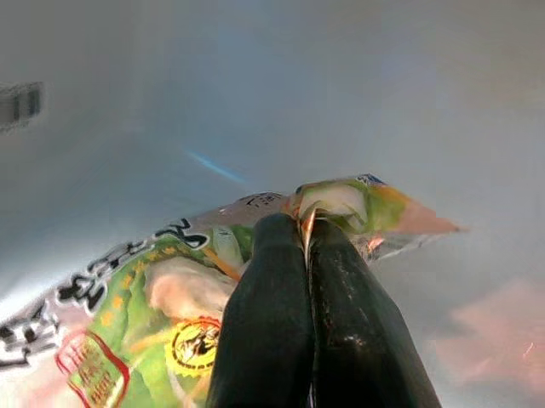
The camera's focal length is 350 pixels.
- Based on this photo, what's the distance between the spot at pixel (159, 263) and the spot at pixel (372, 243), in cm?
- They're about 6.5 centimetres apart.
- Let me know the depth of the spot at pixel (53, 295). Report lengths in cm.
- It's roughly 11.1 centimetres from the lens.
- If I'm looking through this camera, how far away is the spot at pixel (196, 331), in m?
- I'd say 0.097 metres.
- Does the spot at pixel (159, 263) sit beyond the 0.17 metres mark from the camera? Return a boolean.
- False
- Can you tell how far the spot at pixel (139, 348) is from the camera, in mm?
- I'd say 98 millimetres.
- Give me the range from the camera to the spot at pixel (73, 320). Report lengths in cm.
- Estimated at 10.5 centimetres.
